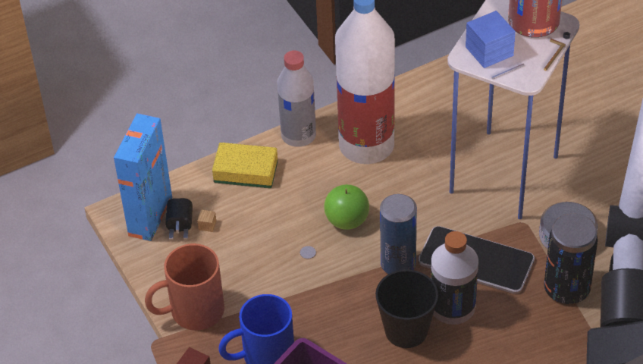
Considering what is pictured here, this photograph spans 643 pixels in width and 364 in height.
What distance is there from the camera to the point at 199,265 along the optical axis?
96.44 inches

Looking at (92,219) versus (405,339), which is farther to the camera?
(92,219)

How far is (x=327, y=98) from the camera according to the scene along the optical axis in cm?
366.8

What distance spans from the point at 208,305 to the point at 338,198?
0.871ft

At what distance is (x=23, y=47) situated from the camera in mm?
3332

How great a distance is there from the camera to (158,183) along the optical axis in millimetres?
2530

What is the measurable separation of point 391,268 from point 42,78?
4.897ft

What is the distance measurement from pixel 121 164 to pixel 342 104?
35.9 centimetres

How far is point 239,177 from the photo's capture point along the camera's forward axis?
8.548 ft

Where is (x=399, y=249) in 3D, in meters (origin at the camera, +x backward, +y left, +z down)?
(-2.441, -0.112, 0.097)

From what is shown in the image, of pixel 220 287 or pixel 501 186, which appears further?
pixel 501 186

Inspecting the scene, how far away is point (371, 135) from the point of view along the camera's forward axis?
2.59m

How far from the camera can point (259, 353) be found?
2.35 meters

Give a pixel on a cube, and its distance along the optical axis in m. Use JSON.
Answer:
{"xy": [490, 39], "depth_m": 2.335}

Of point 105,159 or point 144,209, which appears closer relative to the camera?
point 144,209

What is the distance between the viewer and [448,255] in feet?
7.71

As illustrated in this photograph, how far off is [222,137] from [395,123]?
0.96 metres

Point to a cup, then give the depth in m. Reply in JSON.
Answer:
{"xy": [406, 306], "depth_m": 2.437}

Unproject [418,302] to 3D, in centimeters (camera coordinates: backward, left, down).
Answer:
(-242.2, -14.0, 17.3)
